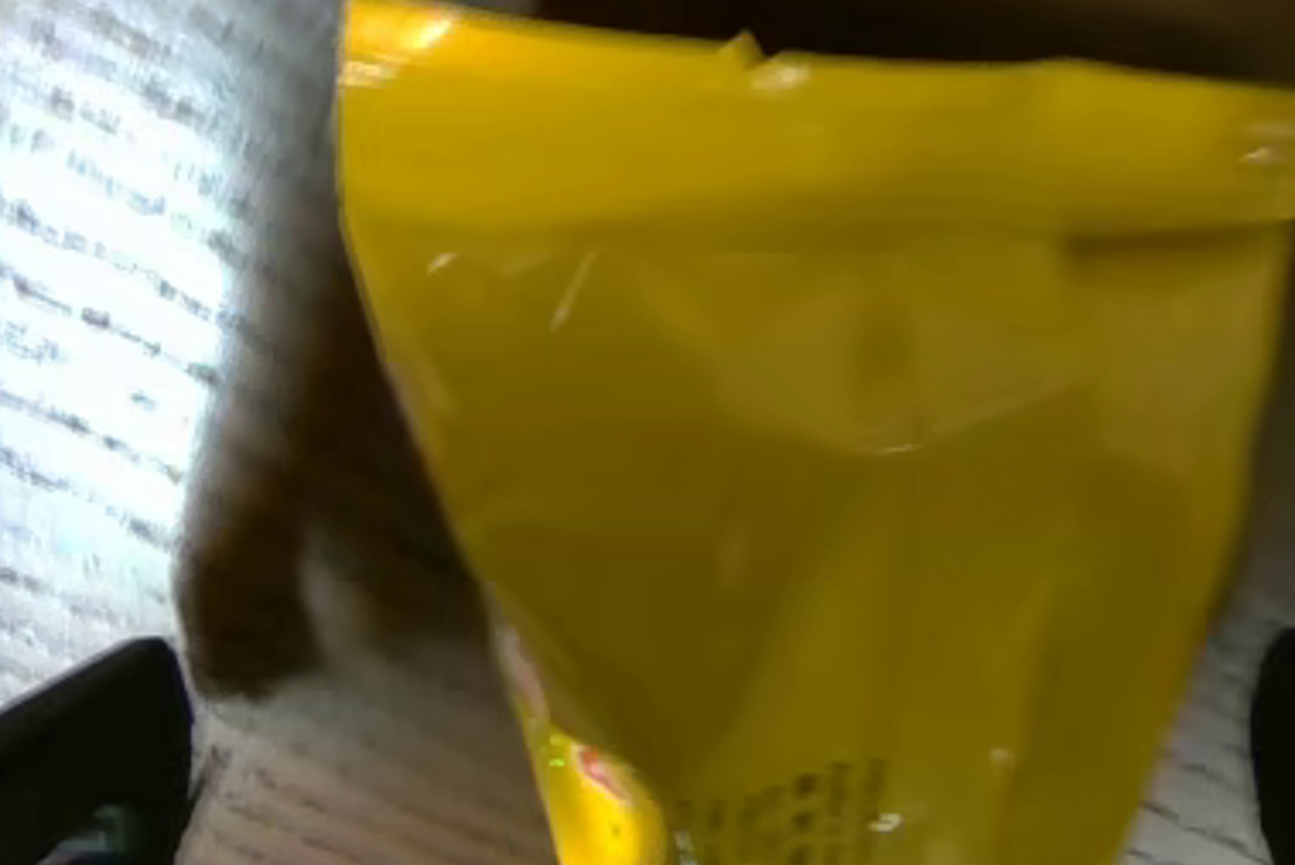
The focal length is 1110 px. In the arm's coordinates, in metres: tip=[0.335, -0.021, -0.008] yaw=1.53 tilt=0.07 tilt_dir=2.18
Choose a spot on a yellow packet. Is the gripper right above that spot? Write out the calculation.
Yellow packet: pixel (825, 316)
Where the gripper would land: (701, 724)
Gap right in the picture ~ 0.007 m
Gap up in the picture ~ 0.042 m
Picture right, in the arm's axes = (cos(yaw), sin(yaw)) = (cos(1.53), sin(1.53)) = (0.041, 0.999)
Picture up, in the arm's axes = (-sin(yaw), cos(yaw)) = (-0.999, 0.041)
Move = gap right * picture right + gap up * picture up = 0.007 * (0.041, 0.999) + 0.042 * (-0.999, 0.041) = (-0.042, 0.009) m
Target = tip + move = (0.335, -0.021) + (-0.042, 0.009) = (0.293, -0.012) m
Distance to move = sqrt((-0.042)**2 + 0.009**2) = 0.043 m
Lined up (within 0.02 m)? 0.043 >= 0.02, so no
